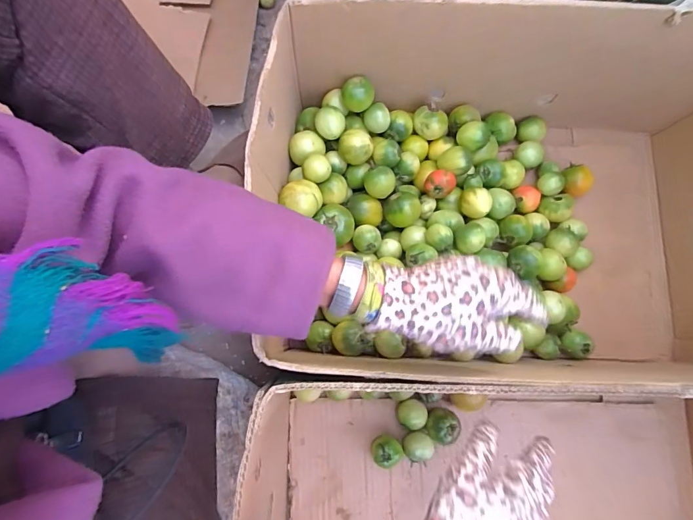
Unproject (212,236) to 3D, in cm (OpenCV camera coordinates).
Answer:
(-8.9, -1.5, 26.0)

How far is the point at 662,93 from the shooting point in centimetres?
51.4

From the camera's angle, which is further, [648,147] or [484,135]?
[648,147]

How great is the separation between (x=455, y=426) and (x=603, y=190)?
390mm

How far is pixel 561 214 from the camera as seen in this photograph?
535 mm

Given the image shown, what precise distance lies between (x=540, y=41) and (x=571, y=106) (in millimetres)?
154

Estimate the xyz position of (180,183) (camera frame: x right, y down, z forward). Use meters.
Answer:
(-0.119, -0.054, 0.279)

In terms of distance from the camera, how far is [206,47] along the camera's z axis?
55.8 centimetres

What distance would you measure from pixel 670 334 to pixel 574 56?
369mm

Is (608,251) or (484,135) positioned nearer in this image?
(484,135)

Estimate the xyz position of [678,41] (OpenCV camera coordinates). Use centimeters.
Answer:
(34.7, -23.0, 42.8)

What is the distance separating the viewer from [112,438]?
0.374 meters

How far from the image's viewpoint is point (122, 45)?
12.75 inches

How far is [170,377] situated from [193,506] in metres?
0.126

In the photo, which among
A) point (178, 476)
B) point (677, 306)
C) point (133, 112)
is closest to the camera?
point (133, 112)

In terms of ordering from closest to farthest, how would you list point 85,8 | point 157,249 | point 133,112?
point 157,249
point 85,8
point 133,112

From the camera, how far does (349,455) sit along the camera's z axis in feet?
1.619

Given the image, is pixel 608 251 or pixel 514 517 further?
pixel 608 251

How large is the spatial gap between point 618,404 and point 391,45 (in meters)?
0.525

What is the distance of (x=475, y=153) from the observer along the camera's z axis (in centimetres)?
53.2

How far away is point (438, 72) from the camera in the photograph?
0.476m

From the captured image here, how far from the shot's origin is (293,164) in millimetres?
497

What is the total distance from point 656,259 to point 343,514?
0.532m
